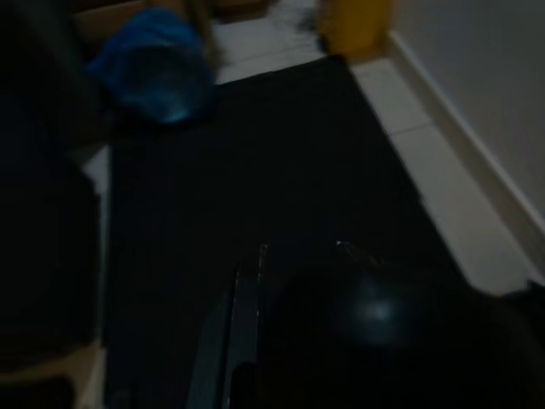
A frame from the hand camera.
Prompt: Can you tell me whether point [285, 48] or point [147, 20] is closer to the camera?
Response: Point [147, 20]

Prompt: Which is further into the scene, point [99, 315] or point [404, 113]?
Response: Point [404, 113]

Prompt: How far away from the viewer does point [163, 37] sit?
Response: 928 mm

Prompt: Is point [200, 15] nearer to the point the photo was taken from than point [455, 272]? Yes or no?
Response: No

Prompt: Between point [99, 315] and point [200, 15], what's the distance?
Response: 903 mm

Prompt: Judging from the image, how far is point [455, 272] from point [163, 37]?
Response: 944 mm

